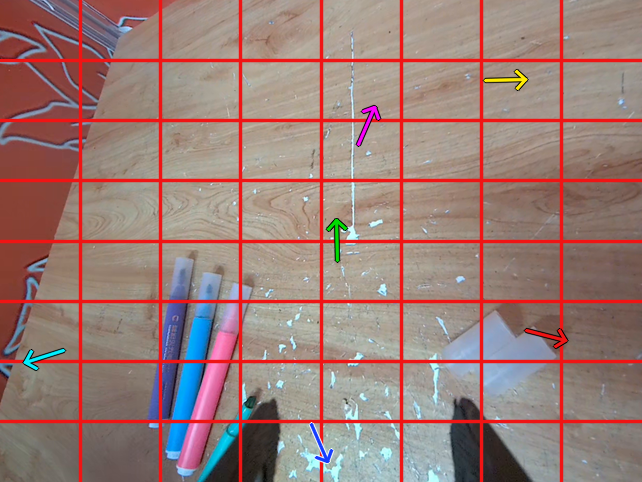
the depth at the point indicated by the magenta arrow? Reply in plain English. The camera sees the point indicated by the magenta arrow at a depth of 26.2 centimeters.
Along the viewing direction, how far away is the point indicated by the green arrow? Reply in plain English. In camera coordinates, the point indicated by the green arrow has a depth of 25.9 centimeters.
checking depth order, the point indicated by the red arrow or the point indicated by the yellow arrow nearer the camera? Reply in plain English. From the camera's viewpoint, the closer of the point indicated by the red arrow and the point indicated by the yellow arrow is the point indicated by the red arrow.
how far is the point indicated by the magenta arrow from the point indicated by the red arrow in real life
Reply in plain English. The straight-line distance between the point indicated by the red arrow and the point indicated by the magenta arrow is 19.2 centimeters.
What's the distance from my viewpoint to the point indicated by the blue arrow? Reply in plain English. The point indicated by the blue arrow is at a depth of 22.1 centimeters.
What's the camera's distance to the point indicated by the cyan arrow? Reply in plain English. From the viewpoint of this photo, the point indicated by the cyan arrow is 54.2 centimeters away.
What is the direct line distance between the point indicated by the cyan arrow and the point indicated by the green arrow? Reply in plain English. The 3D distance between the point indicated by the cyan arrow and the point indicated by the green arrow comes to 52.4 centimeters.
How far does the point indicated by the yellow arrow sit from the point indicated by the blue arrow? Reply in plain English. The 3D distance between the point indicated by the blue arrow and the point indicated by the yellow arrow comes to 24.9 centimeters.
